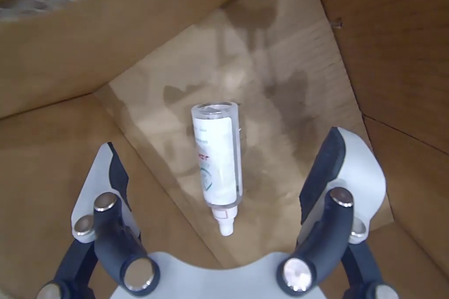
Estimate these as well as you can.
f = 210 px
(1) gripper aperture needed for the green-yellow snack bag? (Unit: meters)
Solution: I can't find the green-yellow snack bag in this picture.
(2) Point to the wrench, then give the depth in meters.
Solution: I can't tell, because I don't see any wrench.
